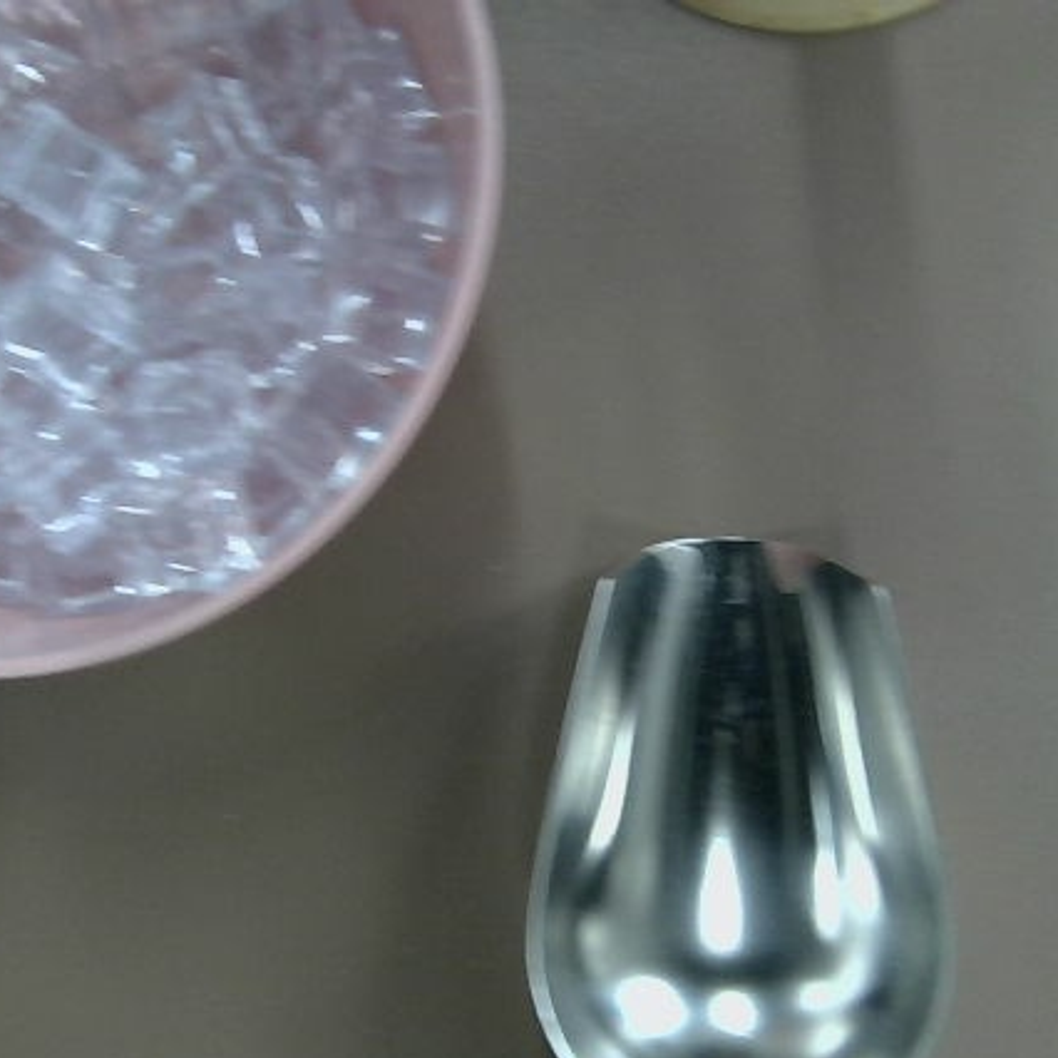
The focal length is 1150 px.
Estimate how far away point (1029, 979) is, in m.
0.306
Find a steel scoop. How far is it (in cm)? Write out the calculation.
Position in the image: (738, 932)
Edges: (537, 864), (940, 864)
Span in the image = 940 - 537 = 403 px
True span ≈ 9.7 cm
Depth = focal length × true span / span in the image = 1150 × 9.7 / 403 = 27.7 cm
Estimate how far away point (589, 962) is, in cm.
27.8
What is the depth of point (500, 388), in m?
0.312
